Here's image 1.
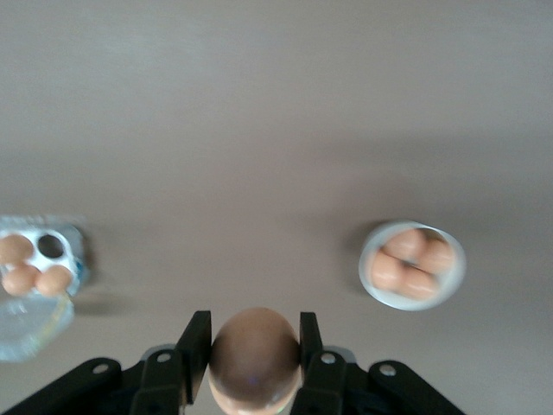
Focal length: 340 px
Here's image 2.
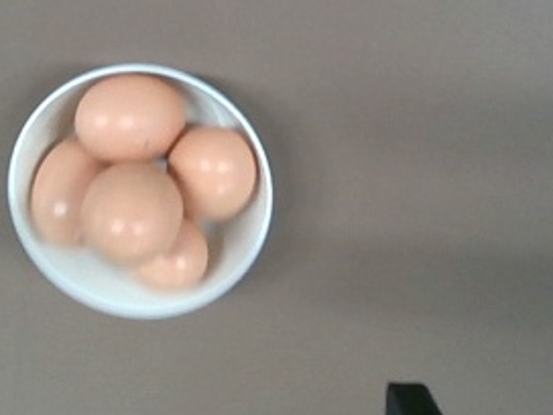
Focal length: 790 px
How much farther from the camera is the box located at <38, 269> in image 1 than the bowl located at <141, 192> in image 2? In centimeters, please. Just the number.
12.4

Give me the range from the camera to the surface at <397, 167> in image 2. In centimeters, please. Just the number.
40.1

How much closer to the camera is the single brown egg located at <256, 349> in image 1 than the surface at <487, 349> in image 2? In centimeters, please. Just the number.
30.0

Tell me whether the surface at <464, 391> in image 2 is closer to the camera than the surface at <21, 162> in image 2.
No.

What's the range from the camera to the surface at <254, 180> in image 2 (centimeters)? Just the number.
36.6

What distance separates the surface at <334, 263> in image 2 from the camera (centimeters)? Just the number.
41.9

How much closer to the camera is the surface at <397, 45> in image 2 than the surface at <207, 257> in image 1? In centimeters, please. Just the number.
10.1

